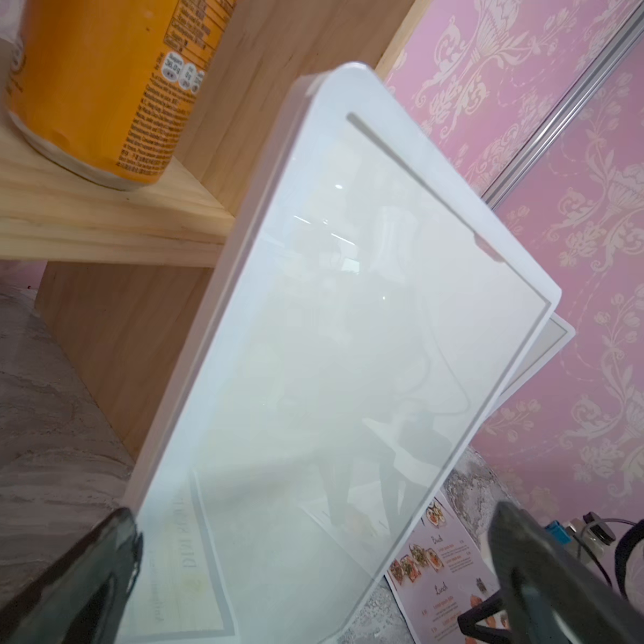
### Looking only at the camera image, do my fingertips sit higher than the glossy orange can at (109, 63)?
no

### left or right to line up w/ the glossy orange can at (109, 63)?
left

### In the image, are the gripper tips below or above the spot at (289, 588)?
above

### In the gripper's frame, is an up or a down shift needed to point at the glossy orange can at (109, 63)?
up

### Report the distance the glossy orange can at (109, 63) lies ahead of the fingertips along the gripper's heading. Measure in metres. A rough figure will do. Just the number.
0.09

